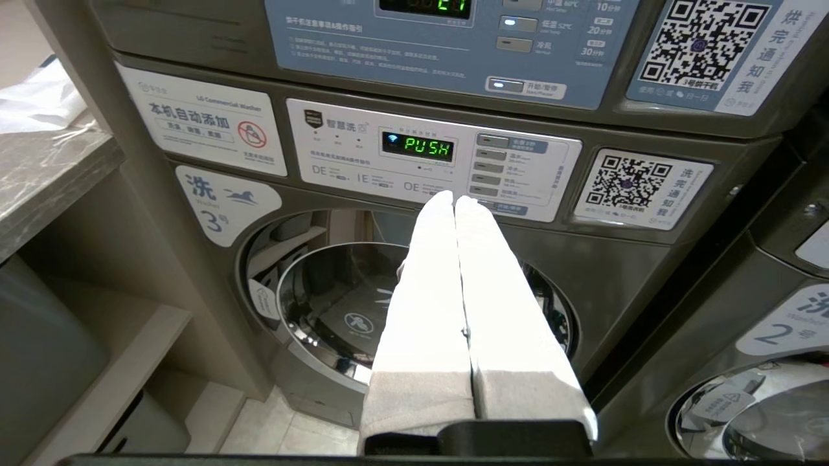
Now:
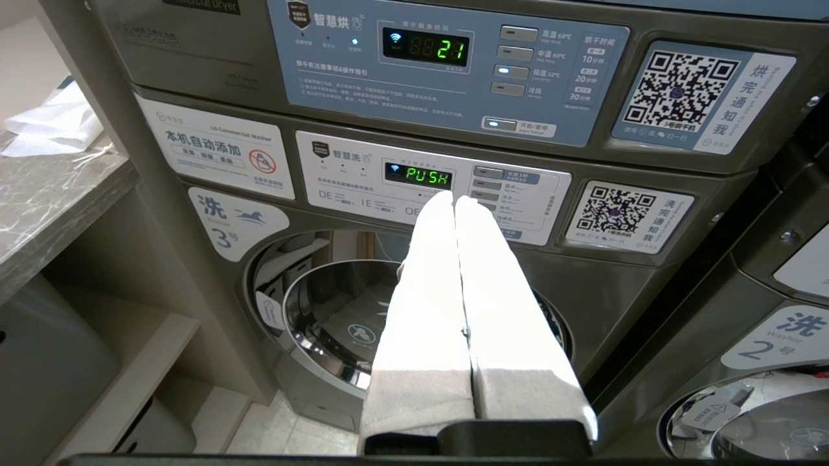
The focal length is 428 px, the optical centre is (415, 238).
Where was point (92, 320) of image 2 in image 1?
[80, 312]
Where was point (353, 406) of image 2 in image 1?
[352, 401]
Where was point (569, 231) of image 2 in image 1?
[578, 206]
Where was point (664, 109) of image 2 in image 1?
[684, 64]
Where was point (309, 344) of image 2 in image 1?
[304, 335]
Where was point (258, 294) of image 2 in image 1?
[251, 281]
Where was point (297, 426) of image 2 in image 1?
[294, 422]
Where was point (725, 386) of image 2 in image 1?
[734, 375]
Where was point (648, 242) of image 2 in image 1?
[662, 217]
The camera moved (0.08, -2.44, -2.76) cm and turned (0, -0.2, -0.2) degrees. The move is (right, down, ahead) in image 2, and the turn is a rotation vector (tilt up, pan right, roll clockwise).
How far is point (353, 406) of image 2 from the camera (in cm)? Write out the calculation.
In image 1: (352, 401)
Lens distortion: small
Without the rotation = (352, 401) rotated by (0, 0.2, 0.2) degrees = (353, 401)
Shift in y = 401 − 406 = -5 px, too small to triangulate
Estimated depth ≈ 96.3 cm
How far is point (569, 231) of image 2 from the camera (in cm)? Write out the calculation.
In image 1: (578, 206)
Lens distortion: small
Without the rotation = (578, 206) rotated by (0, 0.2, 0.2) degrees = (580, 207)
Shift in y = 207 − 231 = -24 px
Pixels from centre = 207 − 238 = -31 px
Depth = (focal length × move down − pixels from centre × move ahead) / shift = (428 × (-2.44) − (-31) × (-2.76)) / (-24) = (-1044.32 − 85.56) / (-24) = -1129.88 / (-24) = 47.1 cm
